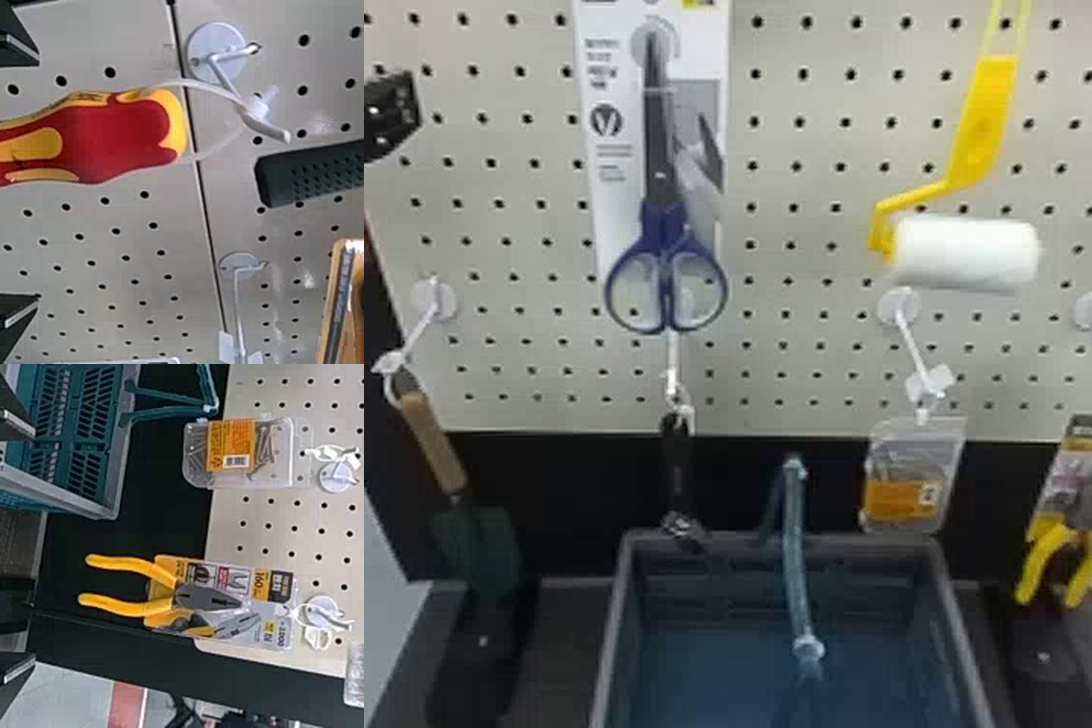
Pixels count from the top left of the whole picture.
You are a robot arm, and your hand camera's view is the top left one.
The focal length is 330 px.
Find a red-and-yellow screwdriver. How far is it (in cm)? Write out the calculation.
Position in the image: (88, 140)
Edge pixels: (47, 106), (55, 182)
Apparent size = √((55 − 47)² + (182 − 106)²) = 76 px
Real size ≈ 2.6 cm
Depth = focal length × real size ÷ apparent size = 330 × 2.6 ÷ 76 = 11.3 cm
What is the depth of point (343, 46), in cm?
18.8
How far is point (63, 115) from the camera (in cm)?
10.7
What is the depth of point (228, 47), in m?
0.181
